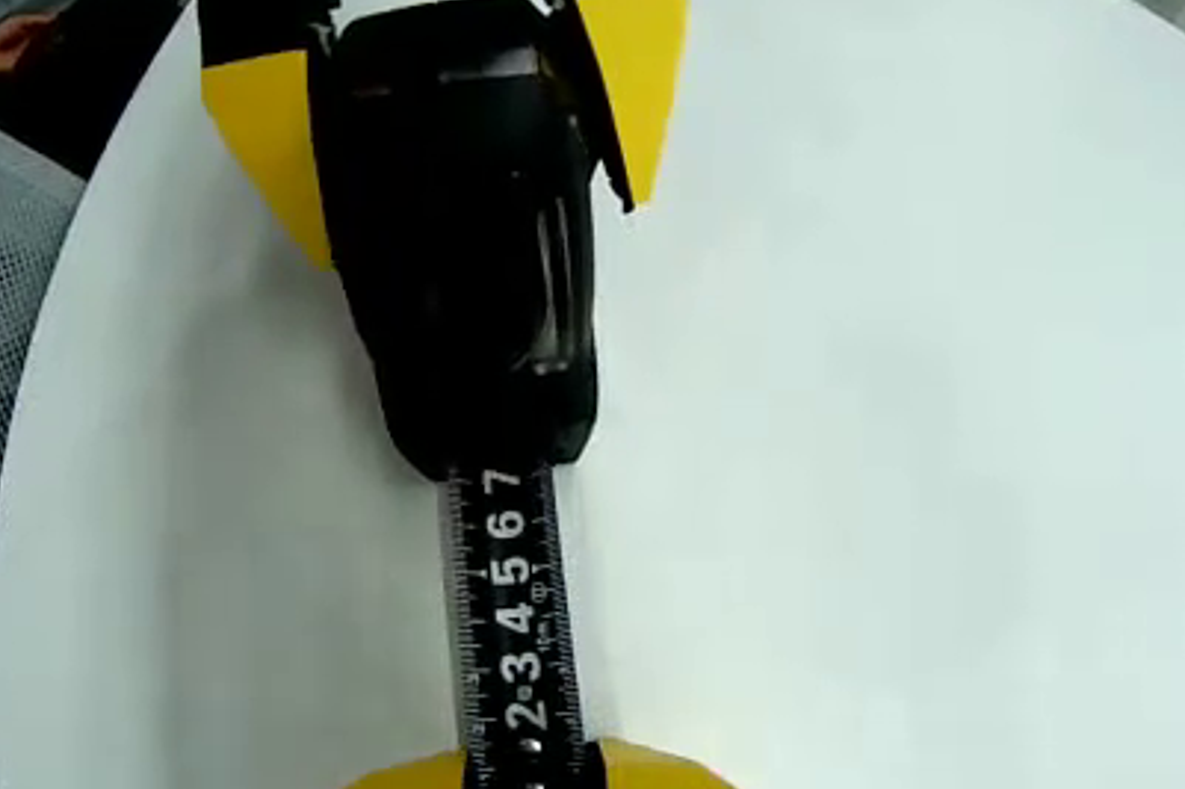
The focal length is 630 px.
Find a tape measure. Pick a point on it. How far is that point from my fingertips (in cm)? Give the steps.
Where the fingertips would meet: at (560, 745), depth ≈ 12.5 cm
Tape measure: at (521, 719), depth ≈ 11.5 cm
Ahead = object depth - fingertip depth = 11.5 - 12.5 = -1.0 cm
Right of the fingertips ≈ -0.8 cm
Down from the fingertips ≈ -1.1 cm
Distance = √(ahead² + right² + down²) = √((-1.0)² + (-0.8)² + (-1.1)²) = 1.7 cm
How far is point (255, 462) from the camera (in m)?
0.152
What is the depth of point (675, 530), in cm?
13.9
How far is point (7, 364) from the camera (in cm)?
18.8
